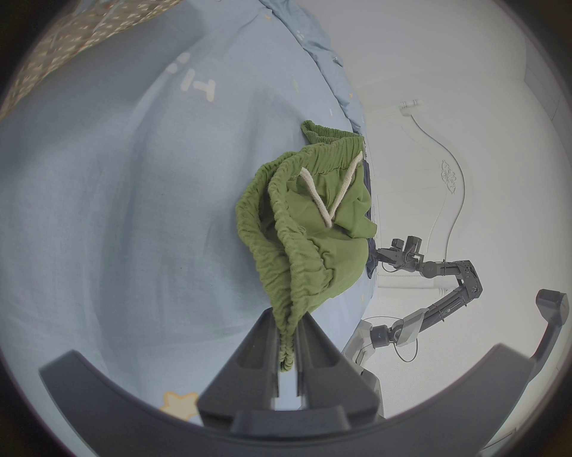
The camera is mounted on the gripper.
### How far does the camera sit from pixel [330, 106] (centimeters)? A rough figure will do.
40 cm

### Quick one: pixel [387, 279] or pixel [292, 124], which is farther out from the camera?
Pixel [387, 279]

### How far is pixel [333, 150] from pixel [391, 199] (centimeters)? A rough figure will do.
101 cm

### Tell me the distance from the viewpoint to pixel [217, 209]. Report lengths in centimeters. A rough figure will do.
10 cm

